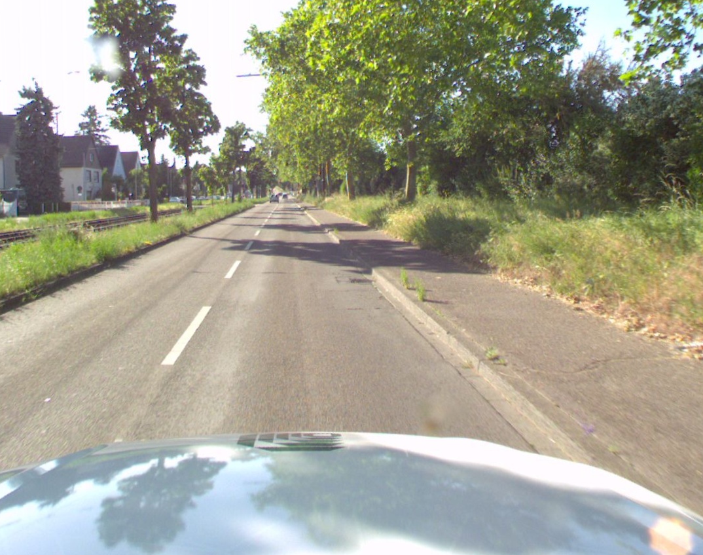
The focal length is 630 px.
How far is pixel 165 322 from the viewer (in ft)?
24.9

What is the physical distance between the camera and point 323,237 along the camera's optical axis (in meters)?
21.0

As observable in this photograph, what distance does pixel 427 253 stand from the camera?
14077mm

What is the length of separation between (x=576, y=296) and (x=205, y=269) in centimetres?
743

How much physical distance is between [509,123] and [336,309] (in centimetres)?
2031

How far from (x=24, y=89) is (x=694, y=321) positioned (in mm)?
70336

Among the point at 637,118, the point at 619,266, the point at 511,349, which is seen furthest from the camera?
the point at 637,118

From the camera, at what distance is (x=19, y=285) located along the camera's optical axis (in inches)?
366

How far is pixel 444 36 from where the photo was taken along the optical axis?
10.6 meters

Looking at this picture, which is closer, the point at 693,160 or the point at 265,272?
the point at 265,272

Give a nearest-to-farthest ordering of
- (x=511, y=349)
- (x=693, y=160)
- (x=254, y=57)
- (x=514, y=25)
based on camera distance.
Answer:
(x=511, y=349) < (x=514, y=25) < (x=693, y=160) < (x=254, y=57)

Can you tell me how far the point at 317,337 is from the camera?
270 inches

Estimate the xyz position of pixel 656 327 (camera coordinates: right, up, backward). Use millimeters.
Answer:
(2797, -419, -6420)

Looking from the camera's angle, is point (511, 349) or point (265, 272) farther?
point (265, 272)

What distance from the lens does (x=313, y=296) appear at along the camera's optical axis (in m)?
9.43

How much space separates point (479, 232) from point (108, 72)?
15881 millimetres

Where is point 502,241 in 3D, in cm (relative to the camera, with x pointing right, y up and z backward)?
(240, 62, -1075)

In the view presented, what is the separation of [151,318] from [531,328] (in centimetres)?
440

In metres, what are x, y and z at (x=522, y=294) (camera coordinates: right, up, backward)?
(2.15, -0.18, -8.65)

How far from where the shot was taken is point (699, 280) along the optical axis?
246 inches

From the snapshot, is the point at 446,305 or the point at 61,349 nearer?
the point at 61,349

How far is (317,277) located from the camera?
11595 mm

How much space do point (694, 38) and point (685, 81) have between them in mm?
7449
